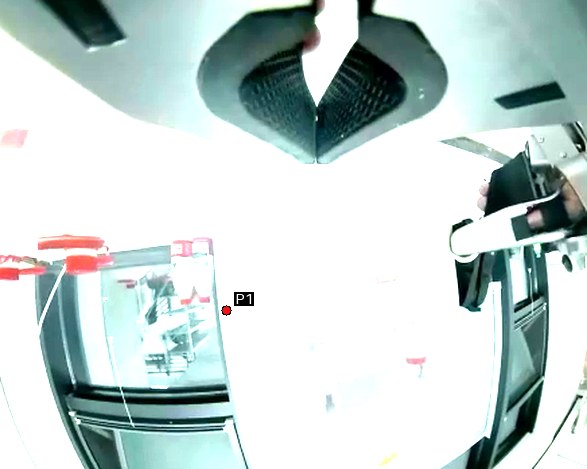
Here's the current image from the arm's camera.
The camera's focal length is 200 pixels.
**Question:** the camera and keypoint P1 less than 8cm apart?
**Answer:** No.

